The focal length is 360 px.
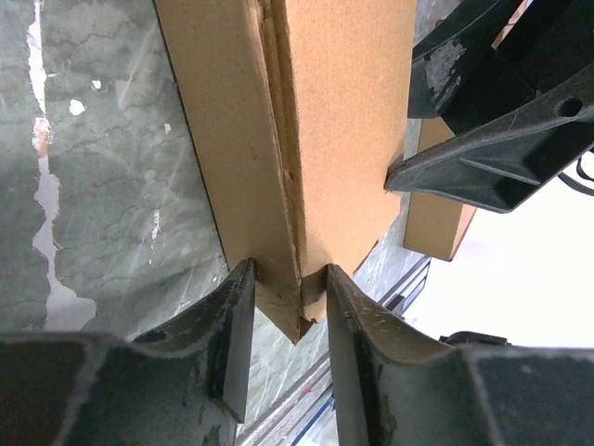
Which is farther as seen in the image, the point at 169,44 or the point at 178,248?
the point at 178,248

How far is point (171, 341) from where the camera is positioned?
0.233ft

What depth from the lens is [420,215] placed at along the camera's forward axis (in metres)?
0.44

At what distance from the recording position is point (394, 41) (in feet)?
0.45

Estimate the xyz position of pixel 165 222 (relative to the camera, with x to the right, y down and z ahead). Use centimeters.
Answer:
(-4.9, -0.1, 13.7)

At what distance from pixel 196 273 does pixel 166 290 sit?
1.6 centimetres

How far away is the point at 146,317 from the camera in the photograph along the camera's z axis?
0.14 m

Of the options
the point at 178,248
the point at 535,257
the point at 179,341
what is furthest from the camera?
the point at 535,257

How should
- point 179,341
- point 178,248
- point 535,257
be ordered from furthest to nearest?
point 535,257 > point 178,248 > point 179,341

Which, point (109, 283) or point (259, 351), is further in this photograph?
point (259, 351)

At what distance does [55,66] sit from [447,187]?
171 millimetres

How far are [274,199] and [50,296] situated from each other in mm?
73

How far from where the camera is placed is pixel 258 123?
101 millimetres

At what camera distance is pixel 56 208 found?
0.335ft

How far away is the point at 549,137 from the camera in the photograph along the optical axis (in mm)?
167

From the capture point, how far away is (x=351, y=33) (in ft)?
0.36

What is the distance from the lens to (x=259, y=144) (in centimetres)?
10.6

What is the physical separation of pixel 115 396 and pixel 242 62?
8.3 cm

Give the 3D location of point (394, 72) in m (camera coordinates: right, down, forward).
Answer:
(0.040, -0.061, 0.145)

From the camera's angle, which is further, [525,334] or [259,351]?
[525,334]

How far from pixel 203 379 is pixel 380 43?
0.395 feet

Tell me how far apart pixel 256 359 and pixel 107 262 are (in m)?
0.13

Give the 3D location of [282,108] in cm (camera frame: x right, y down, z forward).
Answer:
(-0.4, -3.2, 10.0)
